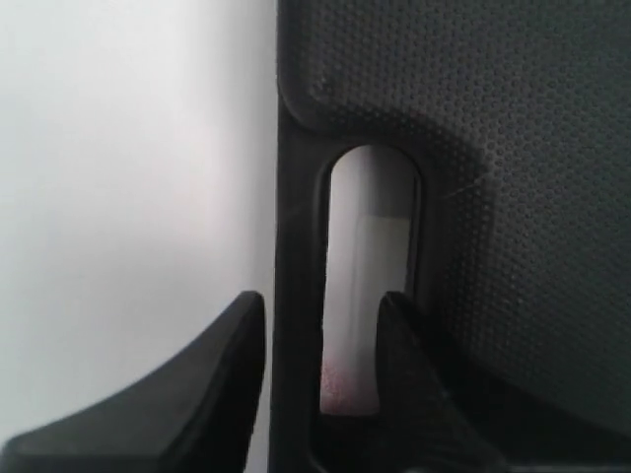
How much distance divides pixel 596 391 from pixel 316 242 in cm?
7.3

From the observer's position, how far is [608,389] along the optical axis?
11.2cm

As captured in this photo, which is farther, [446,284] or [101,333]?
[101,333]

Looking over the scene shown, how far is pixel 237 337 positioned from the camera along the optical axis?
0.297 ft

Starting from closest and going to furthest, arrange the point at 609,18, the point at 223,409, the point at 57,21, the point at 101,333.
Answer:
the point at 223,409 → the point at 609,18 → the point at 57,21 → the point at 101,333

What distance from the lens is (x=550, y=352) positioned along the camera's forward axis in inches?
4.38

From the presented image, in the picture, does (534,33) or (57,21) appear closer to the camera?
(534,33)

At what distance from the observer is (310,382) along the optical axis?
0.129 meters

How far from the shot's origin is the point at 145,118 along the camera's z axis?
0.536 ft

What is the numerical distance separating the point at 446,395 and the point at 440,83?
0.062 metres

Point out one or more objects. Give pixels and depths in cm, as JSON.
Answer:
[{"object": "case", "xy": [523, 129], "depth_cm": 10.2}, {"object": "handle bar", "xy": [298, 256], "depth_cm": 11.9}, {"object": "cut-out", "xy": [370, 247], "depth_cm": 16.6}]

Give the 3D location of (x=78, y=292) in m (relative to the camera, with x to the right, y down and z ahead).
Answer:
(-0.085, 0.028, 0.177)

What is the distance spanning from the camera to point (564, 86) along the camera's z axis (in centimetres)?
10.0

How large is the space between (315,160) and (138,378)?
0.121m

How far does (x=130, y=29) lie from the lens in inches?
6.22

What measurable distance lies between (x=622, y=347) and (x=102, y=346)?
0.164m

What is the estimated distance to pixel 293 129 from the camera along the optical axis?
0.363ft

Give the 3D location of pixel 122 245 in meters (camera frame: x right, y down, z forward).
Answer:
(-0.068, 0.011, 0.173)
